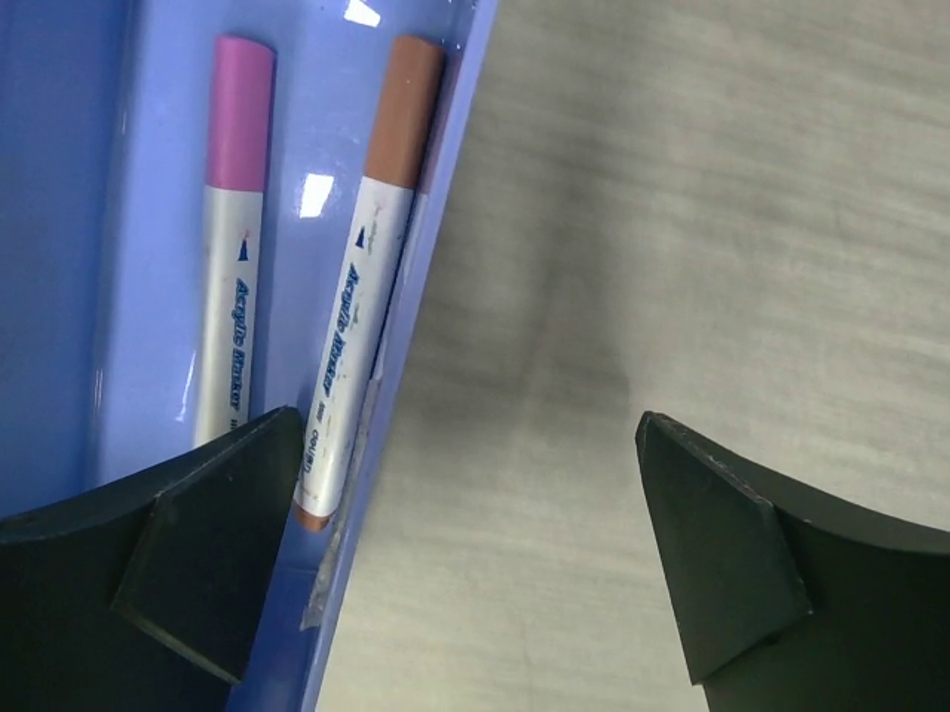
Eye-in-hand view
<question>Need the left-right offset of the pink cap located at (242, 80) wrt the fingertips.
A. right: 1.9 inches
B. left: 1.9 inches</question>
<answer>B. left: 1.9 inches</answer>
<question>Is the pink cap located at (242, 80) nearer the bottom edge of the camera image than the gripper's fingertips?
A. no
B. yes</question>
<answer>A. no</answer>
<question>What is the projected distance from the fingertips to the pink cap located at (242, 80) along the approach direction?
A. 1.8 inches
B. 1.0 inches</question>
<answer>A. 1.8 inches</answer>
